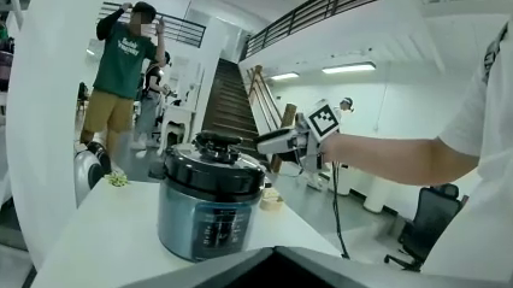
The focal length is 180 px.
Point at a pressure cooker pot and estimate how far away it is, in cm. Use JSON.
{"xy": [210, 186], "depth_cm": 33.0}
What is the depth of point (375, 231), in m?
2.193
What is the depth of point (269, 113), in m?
3.952
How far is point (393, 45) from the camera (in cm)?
223.0
